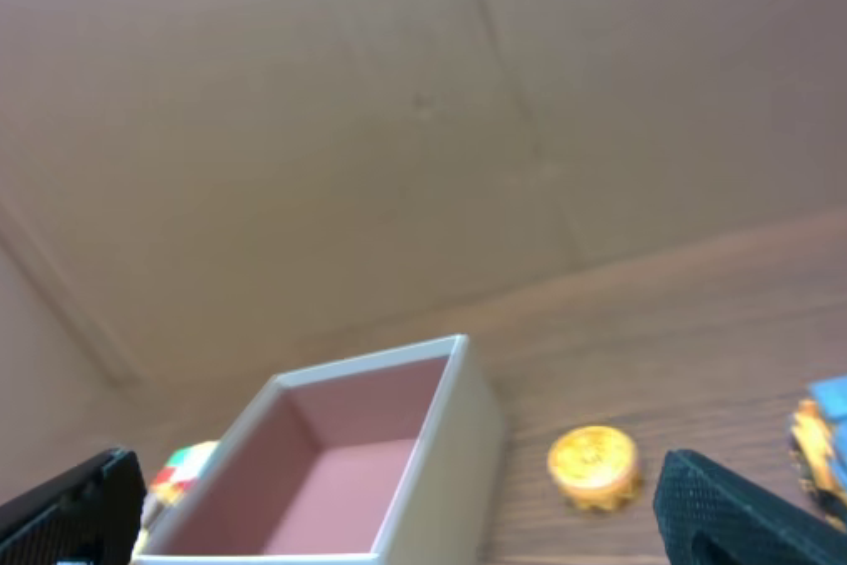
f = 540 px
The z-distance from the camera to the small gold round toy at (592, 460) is 33.7 cm.
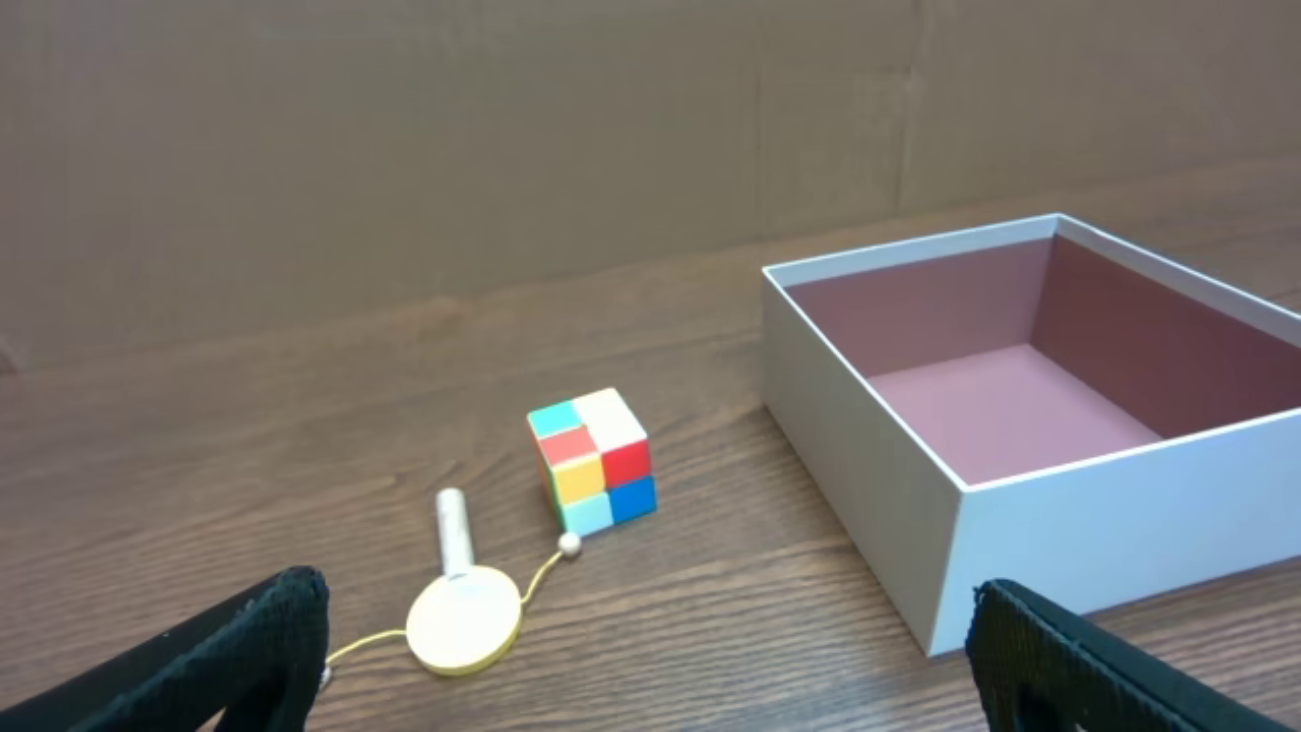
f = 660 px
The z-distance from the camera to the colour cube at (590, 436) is 32.4 cm.
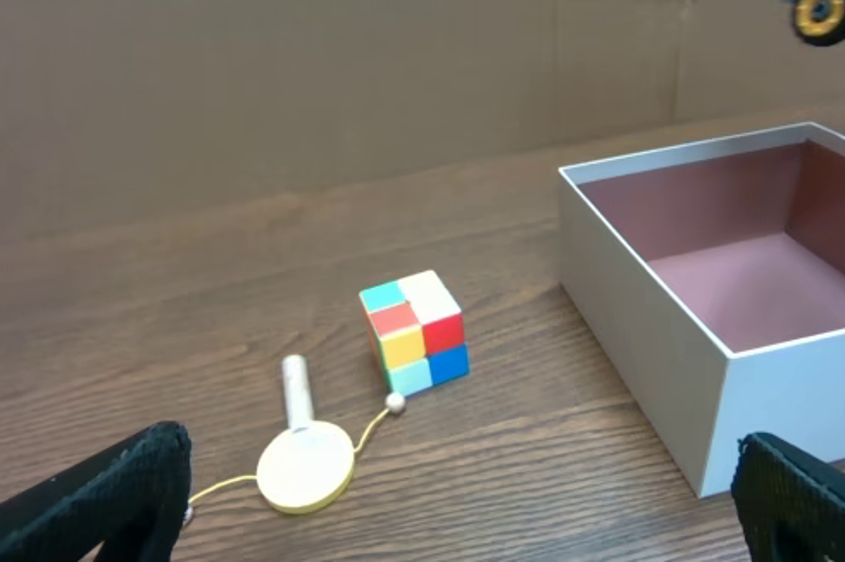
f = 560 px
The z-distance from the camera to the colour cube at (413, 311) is 32.4 cm.
